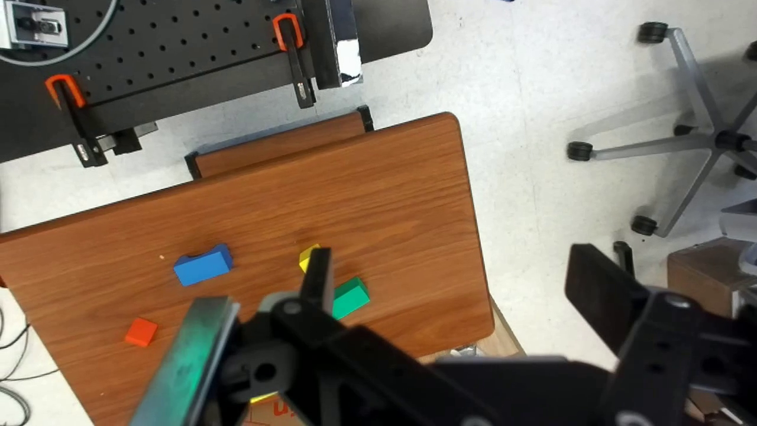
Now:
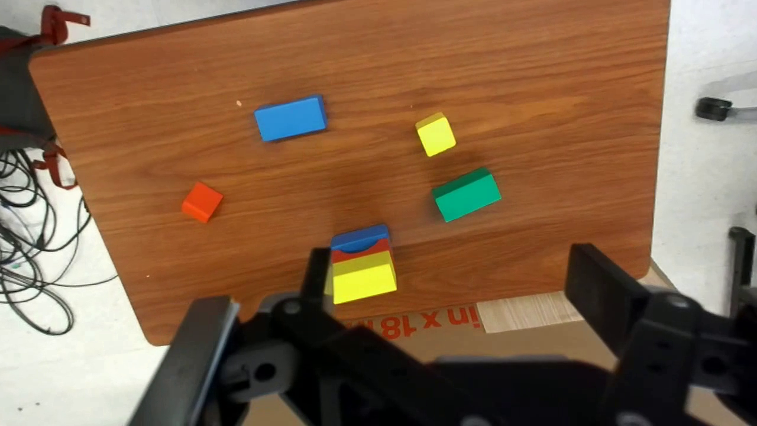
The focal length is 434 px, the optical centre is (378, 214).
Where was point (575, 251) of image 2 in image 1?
on the gripper
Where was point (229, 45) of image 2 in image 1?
[148, 218]
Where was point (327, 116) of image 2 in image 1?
[232, 257]
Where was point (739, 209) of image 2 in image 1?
[618, 226]
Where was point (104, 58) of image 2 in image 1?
[49, 239]
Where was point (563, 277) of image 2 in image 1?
[432, 343]
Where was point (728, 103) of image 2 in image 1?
[590, 146]
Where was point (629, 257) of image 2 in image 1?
[478, 322]
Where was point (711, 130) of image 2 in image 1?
[582, 167]
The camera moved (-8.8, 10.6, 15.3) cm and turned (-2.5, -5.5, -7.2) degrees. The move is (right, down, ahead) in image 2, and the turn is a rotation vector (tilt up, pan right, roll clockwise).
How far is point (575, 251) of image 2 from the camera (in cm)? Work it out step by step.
Match in image 1: it moves with the camera, so can't triangulate
Depth ≈ 15.3 cm
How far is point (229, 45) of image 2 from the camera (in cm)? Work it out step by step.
Match in image 1: (148, 218)
Lens distortion: small
Corrected for the turn = (148, 218) rotated by (2.5, 5.5, 7.2) degrees = (201, 174)
Parallax in y = 174 - 45 = 129 px
Pixels from centre = 174 - 214 = -40 px
Depth = (focal length × move down - pixels from centre × move ahead) / parallax = (434 × 10.6 - (-40) × 15.3) / 129 = (4600.4 - (-612)) / 129 = 5212.4 / 129 = 40.4 cm
